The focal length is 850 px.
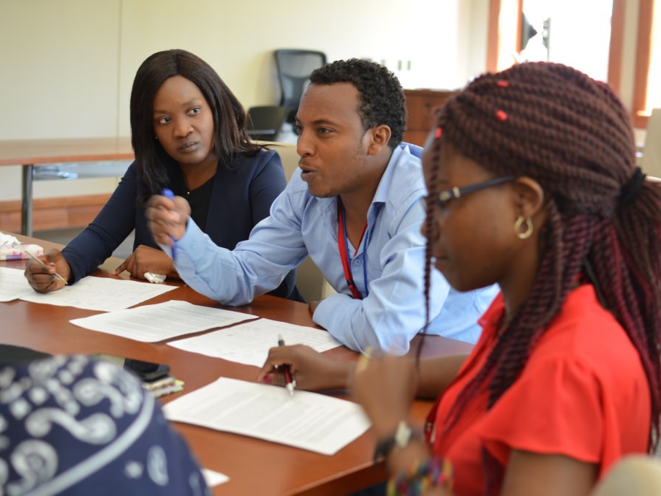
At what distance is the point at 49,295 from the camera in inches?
85.2

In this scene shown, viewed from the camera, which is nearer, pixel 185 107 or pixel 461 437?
pixel 461 437

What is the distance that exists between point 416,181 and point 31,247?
4.02 ft

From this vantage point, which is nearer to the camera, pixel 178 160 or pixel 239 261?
pixel 239 261

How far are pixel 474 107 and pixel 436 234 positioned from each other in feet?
0.61

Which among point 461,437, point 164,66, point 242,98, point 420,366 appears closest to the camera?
point 461,437

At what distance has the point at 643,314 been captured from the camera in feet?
3.86

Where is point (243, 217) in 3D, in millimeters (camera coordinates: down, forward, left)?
(-94, 2646, 269)

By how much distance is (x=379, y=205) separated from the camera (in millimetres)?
2014

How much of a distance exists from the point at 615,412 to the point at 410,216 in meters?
0.97

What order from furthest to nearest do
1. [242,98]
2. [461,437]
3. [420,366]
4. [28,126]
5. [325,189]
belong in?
[242,98] → [28,126] → [325,189] → [420,366] → [461,437]

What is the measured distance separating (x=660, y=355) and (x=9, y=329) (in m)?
1.33

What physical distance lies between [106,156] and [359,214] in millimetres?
3104

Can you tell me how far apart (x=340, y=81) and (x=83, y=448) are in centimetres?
145

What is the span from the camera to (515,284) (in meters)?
1.19

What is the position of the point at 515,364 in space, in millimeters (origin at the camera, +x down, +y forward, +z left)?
(155, 1138, -247)

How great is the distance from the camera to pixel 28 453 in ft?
2.36

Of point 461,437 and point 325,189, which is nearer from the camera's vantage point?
point 461,437

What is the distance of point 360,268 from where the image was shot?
207 cm

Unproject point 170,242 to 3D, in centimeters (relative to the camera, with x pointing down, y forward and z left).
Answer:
(-1, 201, 38)

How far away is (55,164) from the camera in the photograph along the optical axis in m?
4.63

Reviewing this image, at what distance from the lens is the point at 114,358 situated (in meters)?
1.55

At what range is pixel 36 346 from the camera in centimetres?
174
